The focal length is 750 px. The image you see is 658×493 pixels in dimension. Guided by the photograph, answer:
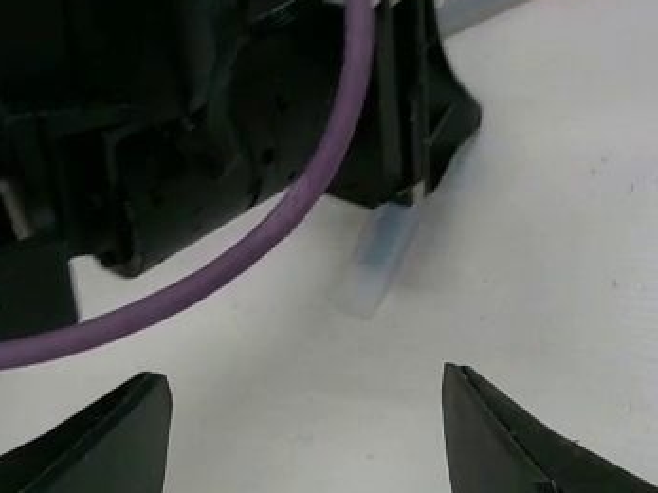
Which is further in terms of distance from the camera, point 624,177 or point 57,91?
point 624,177

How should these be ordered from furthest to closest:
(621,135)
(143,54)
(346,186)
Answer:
(621,135) → (346,186) → (143,54)

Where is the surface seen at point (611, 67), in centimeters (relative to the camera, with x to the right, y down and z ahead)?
(13.2, -8.4, 35.4)

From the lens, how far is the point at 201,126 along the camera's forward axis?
22.5cm

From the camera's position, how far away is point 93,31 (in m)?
0.188

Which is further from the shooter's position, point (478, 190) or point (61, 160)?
point (478, 190)

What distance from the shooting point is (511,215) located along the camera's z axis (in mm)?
356

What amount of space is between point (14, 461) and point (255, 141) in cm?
16.6

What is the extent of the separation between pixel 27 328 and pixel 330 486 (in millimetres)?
190

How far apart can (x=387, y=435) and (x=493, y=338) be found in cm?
6.8

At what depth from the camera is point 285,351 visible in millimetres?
396

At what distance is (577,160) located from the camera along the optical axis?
348mm

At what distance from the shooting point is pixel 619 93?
0.348 metres

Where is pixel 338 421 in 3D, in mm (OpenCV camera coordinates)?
(5, 87, 366)

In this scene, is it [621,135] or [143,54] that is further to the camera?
[621,135]

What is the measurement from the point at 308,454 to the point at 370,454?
0.035m

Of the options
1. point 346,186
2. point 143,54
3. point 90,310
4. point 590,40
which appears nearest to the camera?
point 143,54

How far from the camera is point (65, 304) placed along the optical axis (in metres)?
0.219

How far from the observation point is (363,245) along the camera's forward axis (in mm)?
385

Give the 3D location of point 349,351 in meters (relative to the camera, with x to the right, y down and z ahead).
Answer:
(0.011, 0.053, 0.376)

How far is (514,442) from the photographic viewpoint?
0.099 metres

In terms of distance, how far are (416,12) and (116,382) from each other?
292 mm

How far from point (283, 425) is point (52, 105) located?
23.0 cm
